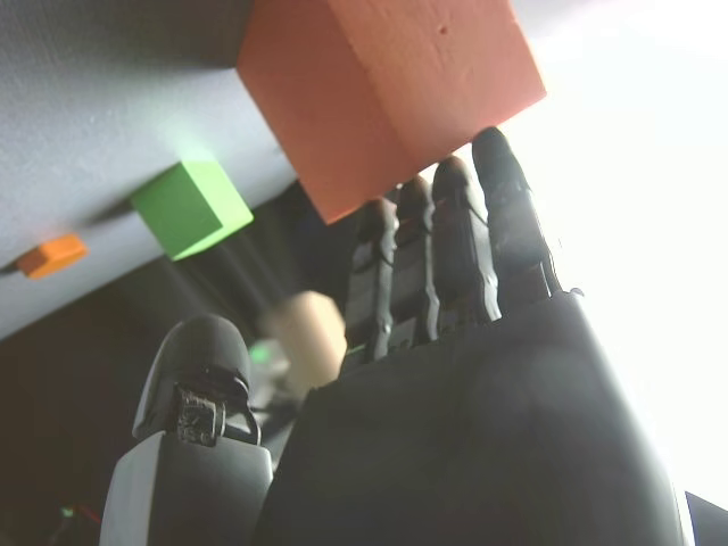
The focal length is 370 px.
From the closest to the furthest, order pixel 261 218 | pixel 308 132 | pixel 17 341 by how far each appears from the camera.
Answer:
pixel 308 132 < pixel 17 341 < pixel 261 218

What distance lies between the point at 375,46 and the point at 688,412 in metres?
0.764

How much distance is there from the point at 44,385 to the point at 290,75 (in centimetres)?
75.2

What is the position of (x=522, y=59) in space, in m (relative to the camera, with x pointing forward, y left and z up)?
(0.196, -0.070, 0.121)

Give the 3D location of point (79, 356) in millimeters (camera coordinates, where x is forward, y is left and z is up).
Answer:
(656, 550, -117)

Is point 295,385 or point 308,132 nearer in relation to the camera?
point 308,132

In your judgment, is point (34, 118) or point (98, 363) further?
point (98, 363)

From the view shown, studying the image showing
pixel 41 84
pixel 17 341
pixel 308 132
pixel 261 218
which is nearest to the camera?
pixel 41 84

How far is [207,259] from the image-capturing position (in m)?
0.786

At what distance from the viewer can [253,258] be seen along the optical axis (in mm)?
839

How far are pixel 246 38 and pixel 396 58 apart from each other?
0.092 m

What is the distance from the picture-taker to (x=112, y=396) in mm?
680

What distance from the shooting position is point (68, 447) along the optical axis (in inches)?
25.21

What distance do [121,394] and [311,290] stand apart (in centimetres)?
42.3

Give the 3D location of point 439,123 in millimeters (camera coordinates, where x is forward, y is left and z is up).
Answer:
(163, -22, 73)

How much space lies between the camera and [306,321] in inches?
35.48

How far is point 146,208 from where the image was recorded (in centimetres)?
32.5

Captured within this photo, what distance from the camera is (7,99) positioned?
136mm

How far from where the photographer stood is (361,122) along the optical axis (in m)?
0.164

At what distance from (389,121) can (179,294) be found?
73.8 centimetres

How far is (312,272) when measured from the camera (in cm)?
91.2

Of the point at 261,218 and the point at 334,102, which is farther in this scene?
the point at 261,218

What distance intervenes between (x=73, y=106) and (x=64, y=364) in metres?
0.676
